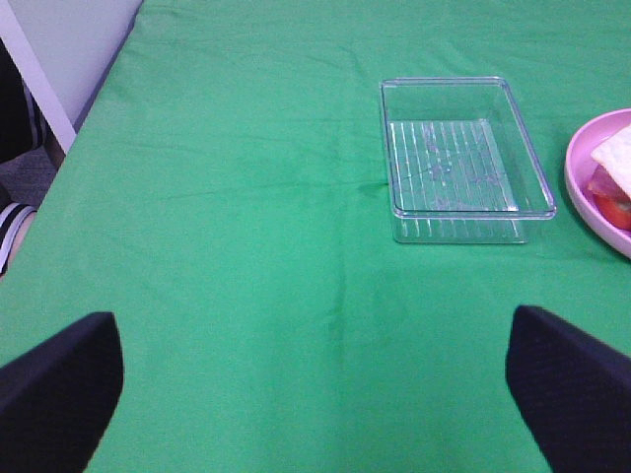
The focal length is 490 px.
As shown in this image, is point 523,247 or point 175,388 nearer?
point 175,388

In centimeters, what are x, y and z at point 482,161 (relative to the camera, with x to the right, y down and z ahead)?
(17.5, -5.6, 50.7)

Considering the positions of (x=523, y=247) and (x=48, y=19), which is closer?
(x=523, y=247)

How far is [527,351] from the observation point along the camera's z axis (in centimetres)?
11.2

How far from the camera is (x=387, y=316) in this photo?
0.395 meters

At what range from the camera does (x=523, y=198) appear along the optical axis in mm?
467

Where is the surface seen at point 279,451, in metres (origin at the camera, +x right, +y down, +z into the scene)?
(-0.023, 0.161, 0.332)

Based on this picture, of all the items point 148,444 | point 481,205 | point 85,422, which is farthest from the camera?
point 481,205

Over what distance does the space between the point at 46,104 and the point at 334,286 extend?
0.397 metres

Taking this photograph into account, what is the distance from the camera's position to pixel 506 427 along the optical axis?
340mm

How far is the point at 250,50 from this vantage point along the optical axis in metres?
0.648

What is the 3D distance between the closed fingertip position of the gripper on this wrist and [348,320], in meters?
0.279

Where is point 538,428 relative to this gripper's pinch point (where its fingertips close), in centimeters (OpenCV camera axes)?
(5.0, 1.5, -1.2)

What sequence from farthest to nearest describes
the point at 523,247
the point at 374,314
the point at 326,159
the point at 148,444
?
1. the point at 326,159
2. the point at 523,247
3. the point at 374,314
4. the point at 148,444

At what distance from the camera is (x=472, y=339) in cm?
38.1

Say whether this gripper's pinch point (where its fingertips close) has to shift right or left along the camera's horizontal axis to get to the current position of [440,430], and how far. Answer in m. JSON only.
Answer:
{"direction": "right", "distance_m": 0.088}

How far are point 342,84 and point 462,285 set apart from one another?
301mm

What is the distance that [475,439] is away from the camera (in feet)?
1.098

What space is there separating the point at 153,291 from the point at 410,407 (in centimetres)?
22.6

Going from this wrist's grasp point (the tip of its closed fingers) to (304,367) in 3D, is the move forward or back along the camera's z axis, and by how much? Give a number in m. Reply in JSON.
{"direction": "forward", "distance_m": 0.248}

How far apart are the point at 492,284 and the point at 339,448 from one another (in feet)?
0.607

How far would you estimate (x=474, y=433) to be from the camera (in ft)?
1.107

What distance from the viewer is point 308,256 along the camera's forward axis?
0.433 meters

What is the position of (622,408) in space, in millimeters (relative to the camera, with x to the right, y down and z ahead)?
(51, 32, 82)

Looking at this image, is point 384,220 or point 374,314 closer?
point 374,314

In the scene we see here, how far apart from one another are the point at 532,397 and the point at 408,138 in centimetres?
44.3

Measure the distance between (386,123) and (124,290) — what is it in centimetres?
29.5
